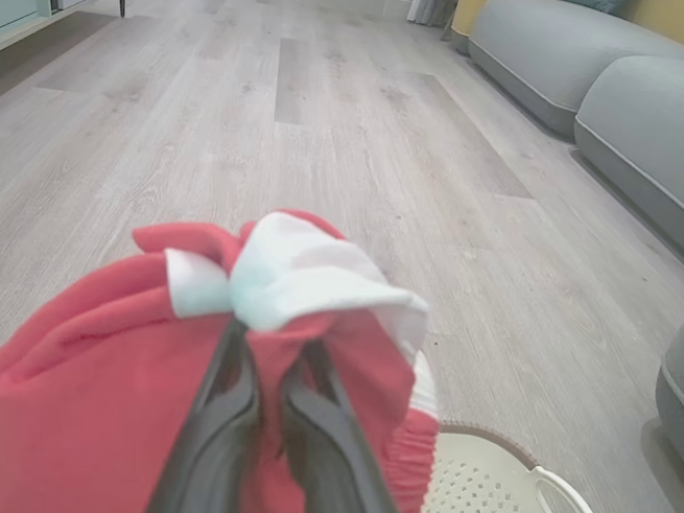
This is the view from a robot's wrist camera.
Is it the point at (482, 256) or the point at (359, 9) that's closer to the camera?
Answer: The point at (482, 256)
How far away from the viewer does the point at (321, 85) sit? Round it. Say it as you would aloud.
Answer: Two hundred eight centimetres
depth of the point at (514, 26)
Round it. Say it as you would aloud.
Answer: Two hundred forty-one centimetres
Of the two, the point at (456, 113) and the point at (477, 374), which is closest to the camera?
Answer: The point at (477, 374)
